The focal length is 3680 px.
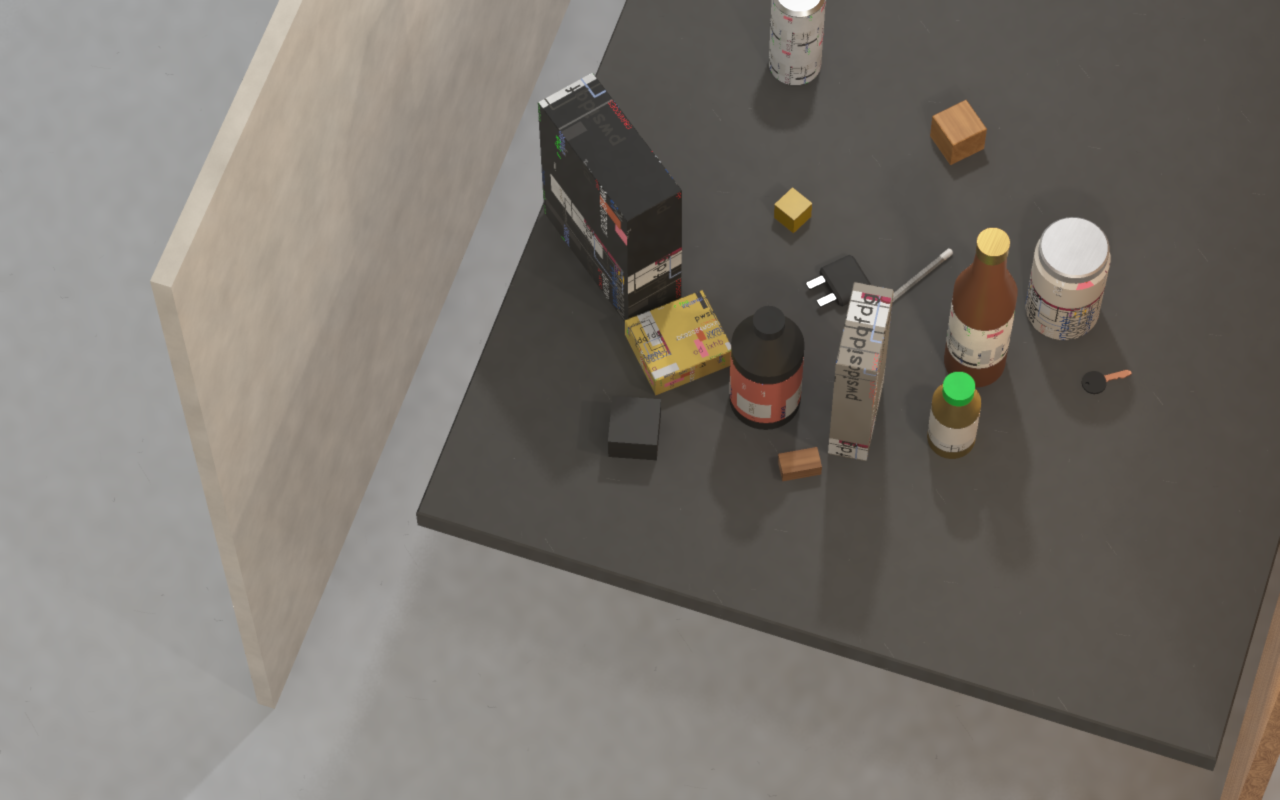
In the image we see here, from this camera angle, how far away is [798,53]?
3663mm

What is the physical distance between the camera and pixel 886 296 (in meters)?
3.396

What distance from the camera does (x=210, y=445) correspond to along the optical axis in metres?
3.504

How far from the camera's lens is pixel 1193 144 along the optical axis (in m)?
3.686

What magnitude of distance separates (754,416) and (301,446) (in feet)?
1.873

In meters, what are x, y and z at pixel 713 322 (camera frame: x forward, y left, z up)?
(3.561, -0.071, 0.075)

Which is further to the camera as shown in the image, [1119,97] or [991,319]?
[1119,97]

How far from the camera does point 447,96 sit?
4.029 metres

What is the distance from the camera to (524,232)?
14.305ft

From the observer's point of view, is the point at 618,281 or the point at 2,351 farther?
the point at 2,351

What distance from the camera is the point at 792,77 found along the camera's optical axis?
3703 millimetres

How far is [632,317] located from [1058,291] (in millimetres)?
414

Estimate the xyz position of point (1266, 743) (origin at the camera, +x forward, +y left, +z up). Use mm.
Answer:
(3291, -561, -307)

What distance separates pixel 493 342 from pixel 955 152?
0.500 m

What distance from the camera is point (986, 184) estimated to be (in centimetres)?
366.6

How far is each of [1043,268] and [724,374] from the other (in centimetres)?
32.6

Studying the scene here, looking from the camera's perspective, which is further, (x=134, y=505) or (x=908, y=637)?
(x=134, y=505)
